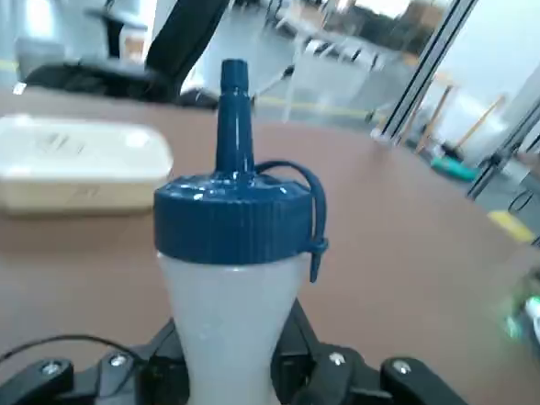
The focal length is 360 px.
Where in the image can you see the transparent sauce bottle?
[232, 331]

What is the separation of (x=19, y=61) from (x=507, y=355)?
2351 millimetres

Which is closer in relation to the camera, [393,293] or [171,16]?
[393,293]

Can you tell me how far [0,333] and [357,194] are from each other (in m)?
0.576

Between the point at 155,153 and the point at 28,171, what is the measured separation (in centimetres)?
14.6

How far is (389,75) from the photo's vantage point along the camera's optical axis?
315.8 centimetres

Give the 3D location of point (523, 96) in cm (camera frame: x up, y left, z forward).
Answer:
(93.5, -223.5, 314.4)

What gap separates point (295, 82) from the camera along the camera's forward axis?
2.620 meters

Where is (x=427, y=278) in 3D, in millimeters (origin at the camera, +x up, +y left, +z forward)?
(-117, -242, 549)

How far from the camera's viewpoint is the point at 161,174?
0.432m

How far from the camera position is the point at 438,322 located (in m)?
0.478

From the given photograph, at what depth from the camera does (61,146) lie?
41.1cm

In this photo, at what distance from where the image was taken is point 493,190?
10.469 feet

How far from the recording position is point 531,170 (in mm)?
1268

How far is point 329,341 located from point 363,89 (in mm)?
3256

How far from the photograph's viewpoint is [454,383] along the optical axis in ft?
1.330

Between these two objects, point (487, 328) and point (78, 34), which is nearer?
point (487, 328)
